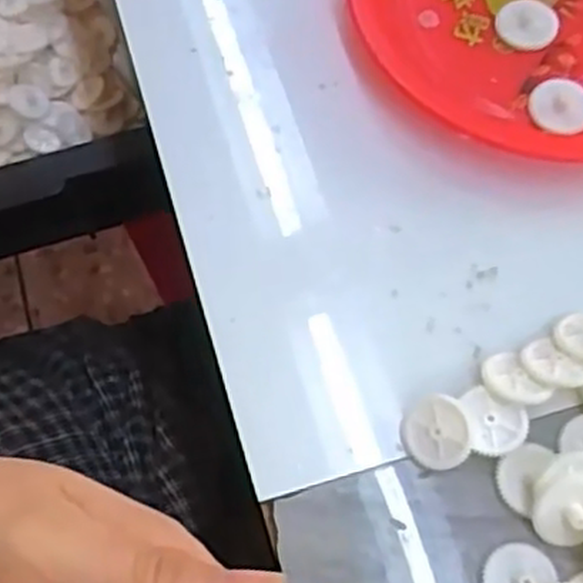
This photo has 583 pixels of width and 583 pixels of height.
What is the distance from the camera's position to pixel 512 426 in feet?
0.867

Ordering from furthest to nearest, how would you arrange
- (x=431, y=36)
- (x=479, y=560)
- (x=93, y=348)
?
1. (x=93, y=348)
2. (x=431, y=36)
3. (x=479, y=560)

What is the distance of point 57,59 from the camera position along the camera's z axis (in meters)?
0.484

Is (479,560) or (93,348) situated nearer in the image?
(479,560)

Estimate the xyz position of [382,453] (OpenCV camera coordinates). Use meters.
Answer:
(0.028, 0.050, 0.269)

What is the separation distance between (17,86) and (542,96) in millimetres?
294

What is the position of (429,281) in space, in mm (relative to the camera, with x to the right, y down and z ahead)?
(46, -3, 291)

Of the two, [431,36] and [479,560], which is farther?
[431,36]

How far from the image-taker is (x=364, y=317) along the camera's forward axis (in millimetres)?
287

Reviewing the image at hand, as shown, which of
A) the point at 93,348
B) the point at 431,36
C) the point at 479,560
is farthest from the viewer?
the point at 93,348

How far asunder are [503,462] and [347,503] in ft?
0.160

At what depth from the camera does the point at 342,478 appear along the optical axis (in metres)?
0.267

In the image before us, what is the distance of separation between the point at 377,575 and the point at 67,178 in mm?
242

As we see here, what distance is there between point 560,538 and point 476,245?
97 millimetres

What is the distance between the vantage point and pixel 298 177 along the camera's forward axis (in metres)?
0.308

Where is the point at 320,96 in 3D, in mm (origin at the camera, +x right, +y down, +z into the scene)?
(10, -72, 318)

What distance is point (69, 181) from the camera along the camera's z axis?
16.10 inches

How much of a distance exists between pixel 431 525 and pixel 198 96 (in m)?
0.172

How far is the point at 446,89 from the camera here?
321mm

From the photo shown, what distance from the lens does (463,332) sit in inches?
11.18

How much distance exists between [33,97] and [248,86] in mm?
198

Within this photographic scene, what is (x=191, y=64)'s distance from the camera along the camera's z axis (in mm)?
322
